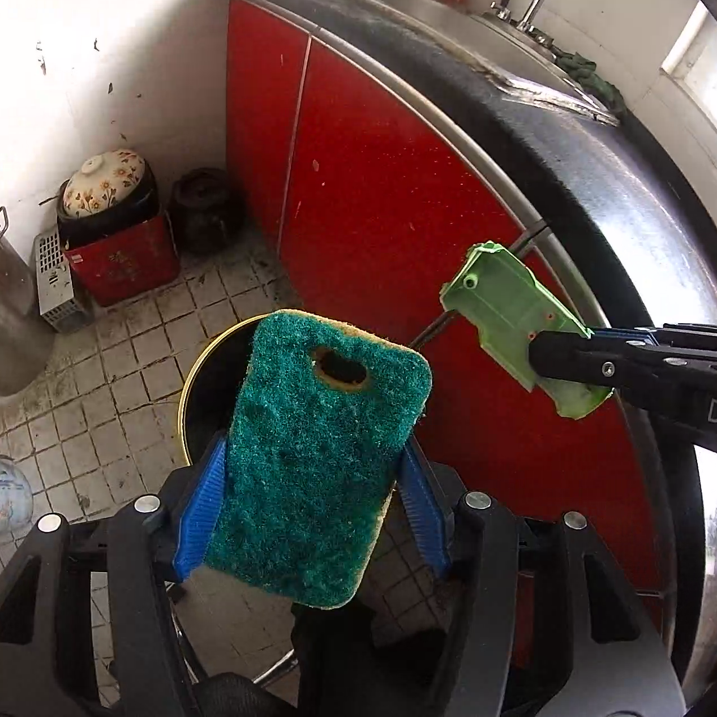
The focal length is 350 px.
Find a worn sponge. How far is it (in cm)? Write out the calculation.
Pixel: (330, 399)
Edges: (229, 429), (392, 488)
Span in pixels = √((392 - 229)² + (488 - 429)²) = 173 px
Real span ≈ 5.5 cm
Distance from the camera = focal length × real span / span in pixels = 350 × 5.5 / 173 = 11.1 cm
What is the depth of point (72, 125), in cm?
55.4
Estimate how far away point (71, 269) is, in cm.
72.5
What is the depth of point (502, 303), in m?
0.120
